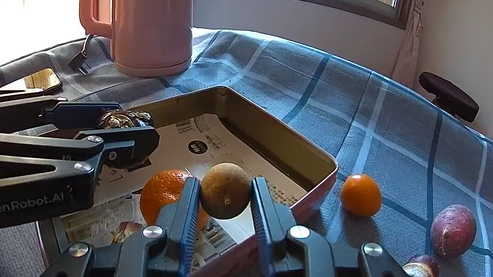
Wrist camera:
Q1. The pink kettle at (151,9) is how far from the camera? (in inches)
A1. 13.1 in

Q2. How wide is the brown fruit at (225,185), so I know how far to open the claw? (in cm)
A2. 2.3 cm

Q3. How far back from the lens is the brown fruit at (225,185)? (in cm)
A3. 11.1 cm

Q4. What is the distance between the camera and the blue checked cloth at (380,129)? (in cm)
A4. 29.0 cm

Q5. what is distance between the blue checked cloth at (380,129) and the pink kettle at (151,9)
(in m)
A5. 0.370 m

